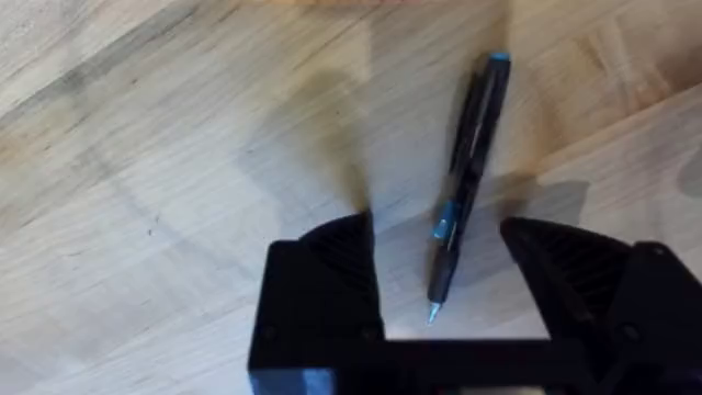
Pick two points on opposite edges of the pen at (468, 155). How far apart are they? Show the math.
True size ≈ 12.8 cm
Edge pixels: (428, 297), (498, 52)
Size in the image = √((498 - 428)² + (297 - 52)²) = 255 px
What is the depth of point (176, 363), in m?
0.25
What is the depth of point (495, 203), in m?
0.20
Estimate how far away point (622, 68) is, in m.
0.18
